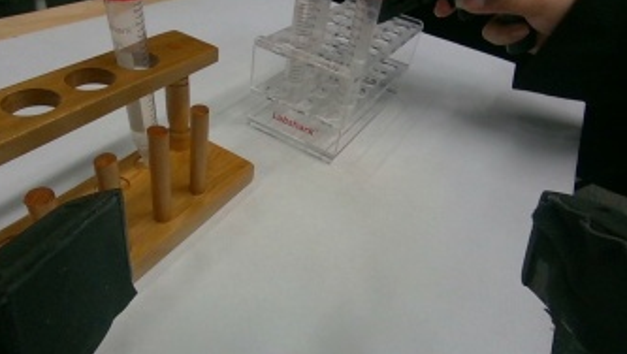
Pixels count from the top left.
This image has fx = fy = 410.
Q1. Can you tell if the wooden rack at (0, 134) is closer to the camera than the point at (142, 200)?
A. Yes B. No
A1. A

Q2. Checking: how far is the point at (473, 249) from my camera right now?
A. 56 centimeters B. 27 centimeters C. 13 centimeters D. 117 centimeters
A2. B

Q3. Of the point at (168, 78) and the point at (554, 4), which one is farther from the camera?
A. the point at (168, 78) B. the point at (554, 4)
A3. B

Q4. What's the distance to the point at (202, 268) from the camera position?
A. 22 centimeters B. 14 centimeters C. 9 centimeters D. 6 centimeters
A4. A

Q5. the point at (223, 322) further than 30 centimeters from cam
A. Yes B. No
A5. B

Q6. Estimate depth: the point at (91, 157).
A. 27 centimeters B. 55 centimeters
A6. A

